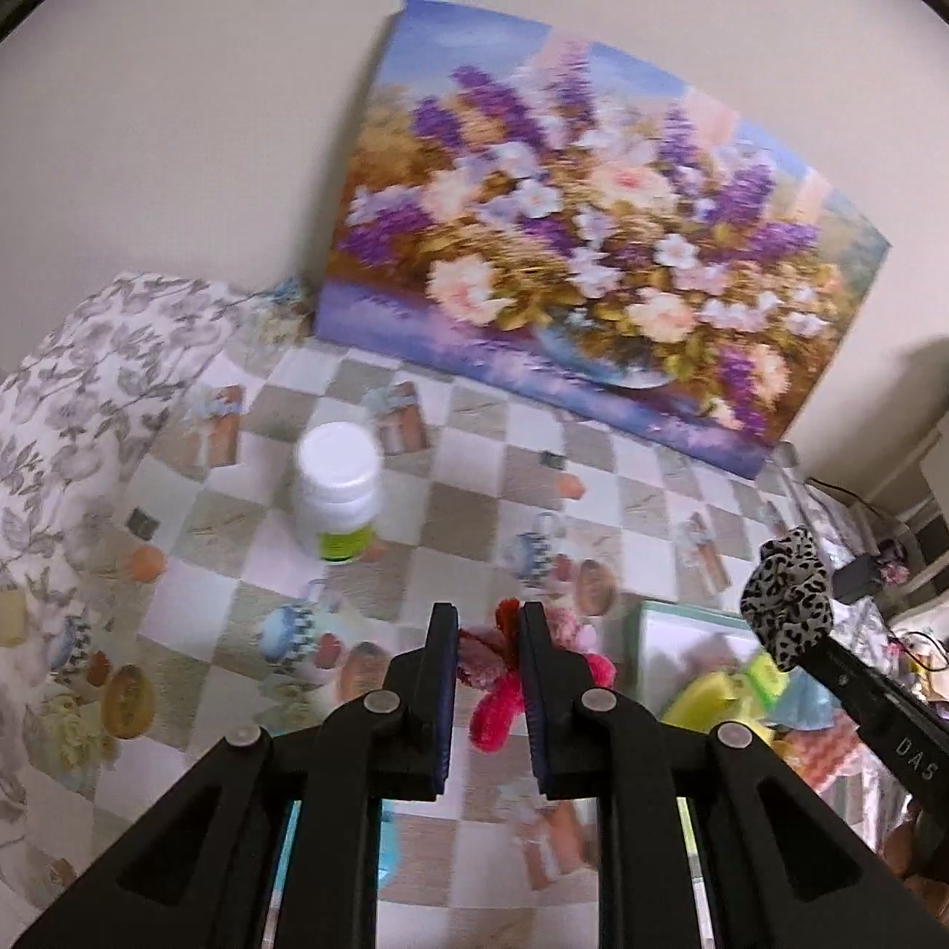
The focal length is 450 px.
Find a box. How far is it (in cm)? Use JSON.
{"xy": [674, 617], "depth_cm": 36.5}
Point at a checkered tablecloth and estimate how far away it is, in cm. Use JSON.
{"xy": [455, 512], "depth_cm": 38.3}
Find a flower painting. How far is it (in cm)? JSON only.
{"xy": [594, 271], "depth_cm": 39.8}
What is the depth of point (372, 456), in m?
0.26
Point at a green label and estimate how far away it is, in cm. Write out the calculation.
Pixel: (345, 544)
Opposite edges: (318, 550), (371, 539)
Apparent size = √((371 - 318)² + (550 - 539)²) = 54 px
Actual size ≈ 3.8 cm
Distance from the camera = focal length · actual size / apparent size = 450 · 3.8 / 54 = 31.7 cm
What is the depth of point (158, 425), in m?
0.34
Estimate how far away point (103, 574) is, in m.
0.24
